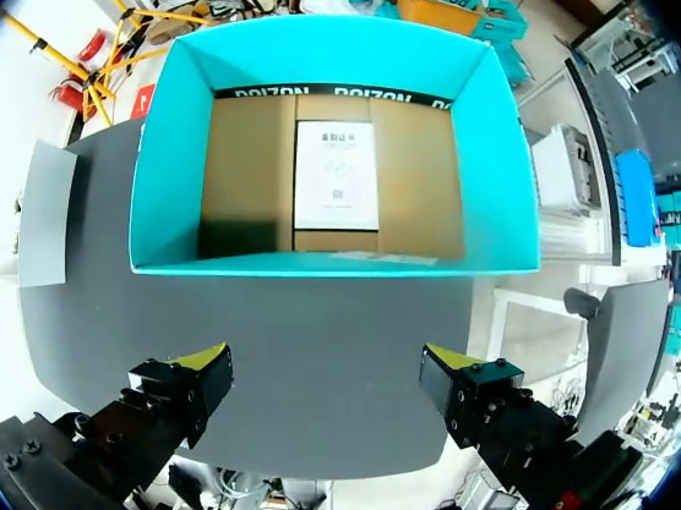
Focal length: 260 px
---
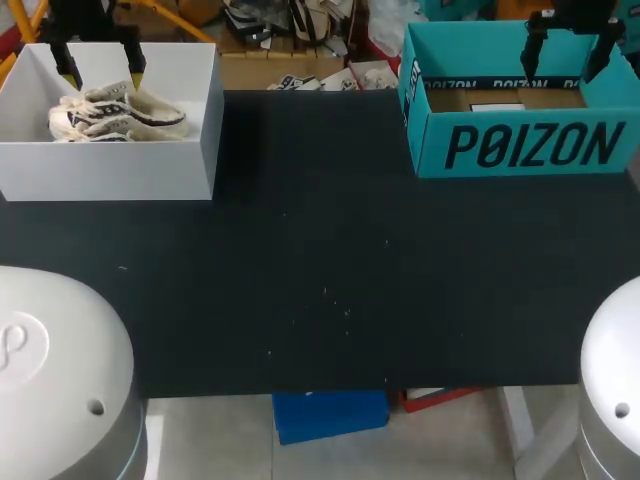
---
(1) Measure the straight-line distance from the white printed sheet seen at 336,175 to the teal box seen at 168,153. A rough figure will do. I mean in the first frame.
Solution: roughly 9 inches
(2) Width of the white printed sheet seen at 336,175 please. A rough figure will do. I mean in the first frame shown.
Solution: roughly 4 inches
